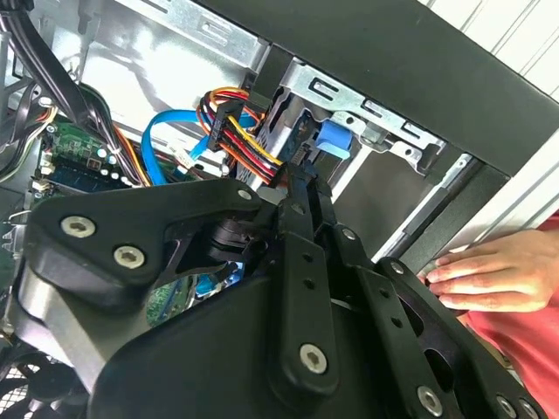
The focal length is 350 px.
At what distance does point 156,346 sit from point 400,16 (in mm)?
131

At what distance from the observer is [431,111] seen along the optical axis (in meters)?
0.145

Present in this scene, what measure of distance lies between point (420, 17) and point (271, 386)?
0.131 metres

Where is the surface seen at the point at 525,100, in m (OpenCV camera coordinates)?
(0.106, -0.046, 0.147)

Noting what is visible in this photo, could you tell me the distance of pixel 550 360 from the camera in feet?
1.886

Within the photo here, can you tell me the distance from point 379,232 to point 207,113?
134mm

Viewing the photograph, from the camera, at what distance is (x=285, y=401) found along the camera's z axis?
0.060 meters

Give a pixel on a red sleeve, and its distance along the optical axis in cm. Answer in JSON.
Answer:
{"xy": [524, 341], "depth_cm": 61.9}

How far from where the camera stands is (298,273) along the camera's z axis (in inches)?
3.30

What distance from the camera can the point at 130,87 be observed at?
11.60 inches

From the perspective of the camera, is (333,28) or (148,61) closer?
(333,28)

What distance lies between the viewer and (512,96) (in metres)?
0.145

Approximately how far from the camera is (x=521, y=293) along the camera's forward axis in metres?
0.386

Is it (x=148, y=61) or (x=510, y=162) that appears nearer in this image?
(x=510, y=162)

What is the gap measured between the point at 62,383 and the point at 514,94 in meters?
0.427

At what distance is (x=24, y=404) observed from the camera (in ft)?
1.029

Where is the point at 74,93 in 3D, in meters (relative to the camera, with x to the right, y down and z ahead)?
(-0.106, -0.060, 0.179)

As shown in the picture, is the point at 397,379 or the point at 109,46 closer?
the point at 397,379
